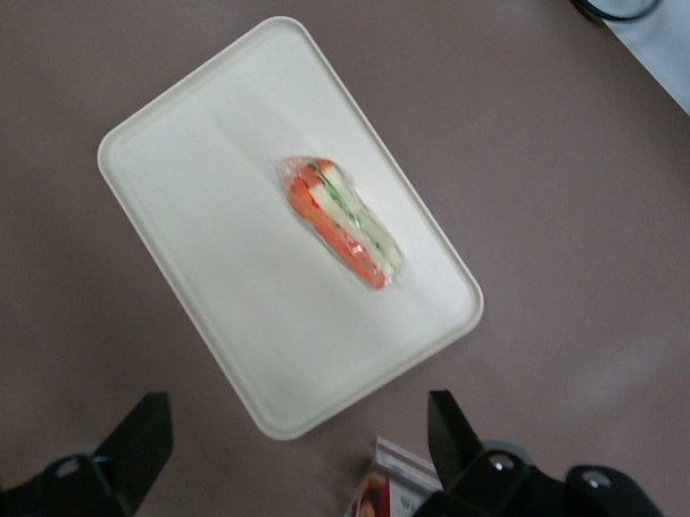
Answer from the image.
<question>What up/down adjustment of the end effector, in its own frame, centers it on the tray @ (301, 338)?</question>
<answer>0.081 meters down</answer>
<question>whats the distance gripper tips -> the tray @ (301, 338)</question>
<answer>0.304 meters</answer>
